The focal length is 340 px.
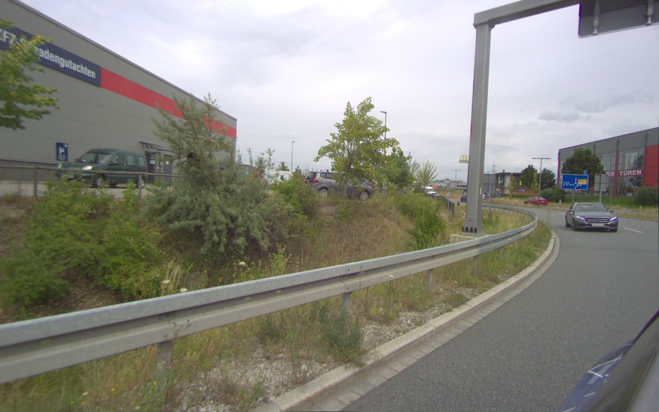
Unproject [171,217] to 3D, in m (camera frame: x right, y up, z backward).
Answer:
(-3.89, -0.39, -8.64)

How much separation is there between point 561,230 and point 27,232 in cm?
2067

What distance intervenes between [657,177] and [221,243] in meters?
71.1

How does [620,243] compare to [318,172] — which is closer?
[620,243]

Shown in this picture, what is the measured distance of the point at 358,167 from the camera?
14660mm

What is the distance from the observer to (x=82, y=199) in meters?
7.73

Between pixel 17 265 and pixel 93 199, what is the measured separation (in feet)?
8.59

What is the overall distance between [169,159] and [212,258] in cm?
257

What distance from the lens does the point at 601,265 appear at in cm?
810

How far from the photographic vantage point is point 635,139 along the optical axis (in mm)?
58220

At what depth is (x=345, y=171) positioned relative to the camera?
1538 cm

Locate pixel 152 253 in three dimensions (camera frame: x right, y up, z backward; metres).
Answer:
(-3.65, -1.05, -7.19)

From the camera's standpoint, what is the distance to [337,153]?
50.6 ft

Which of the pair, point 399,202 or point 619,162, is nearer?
point 399,202

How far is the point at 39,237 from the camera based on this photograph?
6832 mm

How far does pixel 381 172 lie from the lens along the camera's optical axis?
13.9 m

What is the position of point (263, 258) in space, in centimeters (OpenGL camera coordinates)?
(-178, -154, -979)

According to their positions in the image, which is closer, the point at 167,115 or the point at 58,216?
the point at 58,216

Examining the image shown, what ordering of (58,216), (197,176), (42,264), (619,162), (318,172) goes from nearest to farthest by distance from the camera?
(42,264)
(58,216)
(197,176)
(318,172)
(619,162)

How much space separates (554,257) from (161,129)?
34.6 ft

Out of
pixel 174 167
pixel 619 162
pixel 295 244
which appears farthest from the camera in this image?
pixel 619 162

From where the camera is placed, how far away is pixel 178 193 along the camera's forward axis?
934 centimetres

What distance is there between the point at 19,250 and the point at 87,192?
259cm
